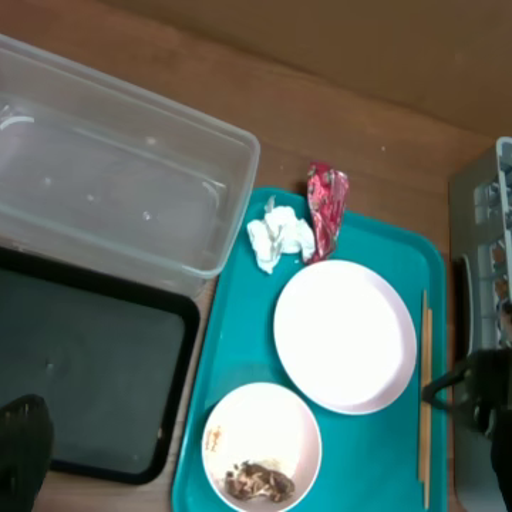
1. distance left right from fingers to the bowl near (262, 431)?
Centering the tool tip on the bowl near (262, 431) calls for a sideways translation of 0.013 m to the left.
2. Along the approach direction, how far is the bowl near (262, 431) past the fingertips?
Counting only the direction the gripper points, the bowl near (262, 431) is ahead of the jaw tips by 0.282 m.
